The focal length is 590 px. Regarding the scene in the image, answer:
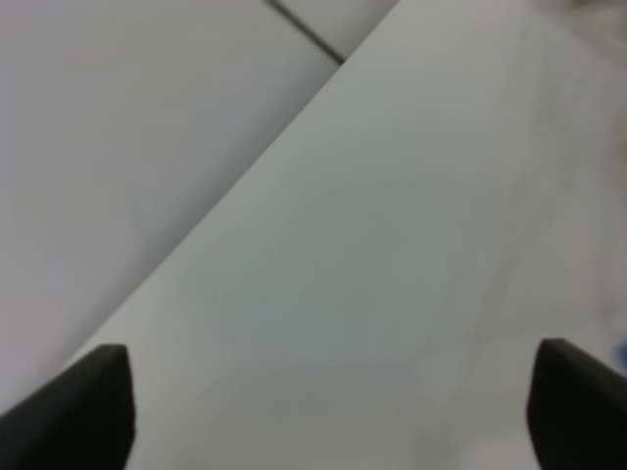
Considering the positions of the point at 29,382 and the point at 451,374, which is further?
the point at 29,382

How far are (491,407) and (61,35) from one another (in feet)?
0.752

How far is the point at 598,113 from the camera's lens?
0.203m

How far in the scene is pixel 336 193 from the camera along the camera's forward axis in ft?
0.769

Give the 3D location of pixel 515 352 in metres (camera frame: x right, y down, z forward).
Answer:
(0.065, 0.039, 0.193)

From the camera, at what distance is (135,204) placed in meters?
0.275

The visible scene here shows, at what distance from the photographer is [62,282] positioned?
28.1 cm

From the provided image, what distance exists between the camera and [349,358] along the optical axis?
21.5cm

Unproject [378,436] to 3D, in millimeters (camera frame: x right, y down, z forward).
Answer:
(22, 69, 203)

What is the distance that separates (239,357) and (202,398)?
0.082 ft

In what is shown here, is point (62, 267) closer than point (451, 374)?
No

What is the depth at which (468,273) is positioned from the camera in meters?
0.207

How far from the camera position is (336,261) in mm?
229

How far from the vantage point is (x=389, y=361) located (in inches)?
8.23

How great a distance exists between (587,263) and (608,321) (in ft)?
0.063

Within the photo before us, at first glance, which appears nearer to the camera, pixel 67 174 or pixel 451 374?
pixel 451 374

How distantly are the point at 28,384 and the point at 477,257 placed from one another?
0.222 metres

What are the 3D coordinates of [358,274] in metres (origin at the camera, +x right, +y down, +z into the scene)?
(0.017, 0.016, 0.223)

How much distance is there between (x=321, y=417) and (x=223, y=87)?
148 mm

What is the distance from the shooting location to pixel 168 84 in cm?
26.7

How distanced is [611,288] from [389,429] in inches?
3.33
